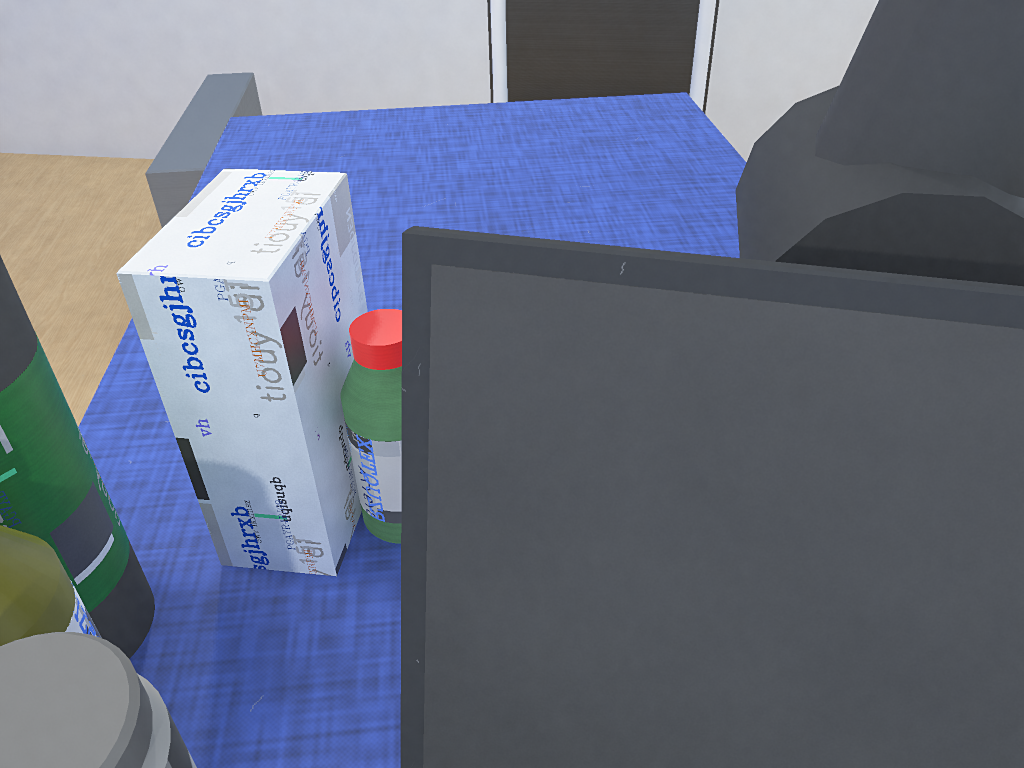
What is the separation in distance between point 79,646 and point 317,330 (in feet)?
0.550

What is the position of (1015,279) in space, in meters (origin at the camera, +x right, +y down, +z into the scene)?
(0.156, -0.032, 0.251)

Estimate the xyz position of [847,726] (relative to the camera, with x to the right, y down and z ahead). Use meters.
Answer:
(0.103, 0.105, 0.248)

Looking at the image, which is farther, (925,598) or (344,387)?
(344,387)

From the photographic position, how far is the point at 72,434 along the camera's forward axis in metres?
0.316

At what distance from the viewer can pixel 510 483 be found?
248mm

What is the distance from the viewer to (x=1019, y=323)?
0.199m

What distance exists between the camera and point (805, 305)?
0.209 metres

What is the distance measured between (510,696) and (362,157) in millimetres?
662

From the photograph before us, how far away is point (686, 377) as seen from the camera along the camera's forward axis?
22.3 centimetres

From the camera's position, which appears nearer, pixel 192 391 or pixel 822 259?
pixel 822 259

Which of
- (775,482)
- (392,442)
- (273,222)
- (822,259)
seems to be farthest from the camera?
(392,442)

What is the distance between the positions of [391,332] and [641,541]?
16.4cm

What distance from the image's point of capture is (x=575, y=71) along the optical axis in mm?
1557

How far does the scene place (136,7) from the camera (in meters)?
2.641

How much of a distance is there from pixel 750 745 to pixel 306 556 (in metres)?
0.222

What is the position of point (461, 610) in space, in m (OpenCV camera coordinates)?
(-0.017, 0.075, 0.269)

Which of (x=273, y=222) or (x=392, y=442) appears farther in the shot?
(x=392, y=442)

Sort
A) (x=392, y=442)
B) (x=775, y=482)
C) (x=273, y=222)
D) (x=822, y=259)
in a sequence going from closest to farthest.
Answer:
1. (x=775, y=482)
2. (x=822, y=259)
3. (x=273, y=222)
4. (x=392, y=442)

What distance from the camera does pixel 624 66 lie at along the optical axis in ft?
5.046

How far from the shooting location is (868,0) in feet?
7.612

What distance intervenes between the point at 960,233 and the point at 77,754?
0.909 ft

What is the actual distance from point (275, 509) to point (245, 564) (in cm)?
4.8
